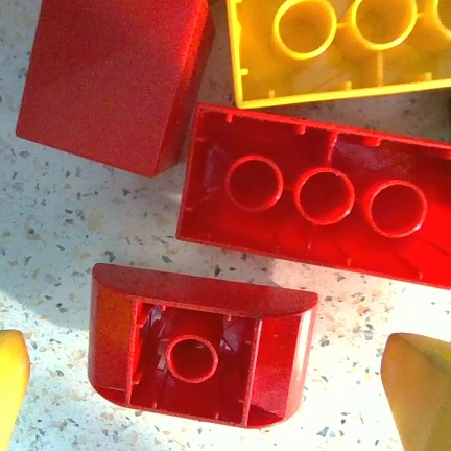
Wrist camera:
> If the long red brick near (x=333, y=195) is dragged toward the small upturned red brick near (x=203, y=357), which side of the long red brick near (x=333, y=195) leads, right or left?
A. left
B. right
A.
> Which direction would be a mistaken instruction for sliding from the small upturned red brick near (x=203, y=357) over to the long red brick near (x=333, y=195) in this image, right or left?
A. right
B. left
B.
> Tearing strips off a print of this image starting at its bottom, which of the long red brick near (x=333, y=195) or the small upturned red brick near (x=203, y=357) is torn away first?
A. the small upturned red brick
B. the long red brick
A.
